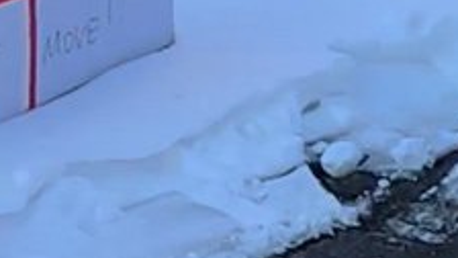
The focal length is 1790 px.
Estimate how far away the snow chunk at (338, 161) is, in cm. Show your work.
Edge pixels: (318, 159), (363, 159)
Actual size ≈ 14.8 cm
Size in pixels = 363 - 318 = 45 px
Distance from the camera = focal length · actual size / size in pixels = 1790 · 14.8 / 45 = 588.7 cm
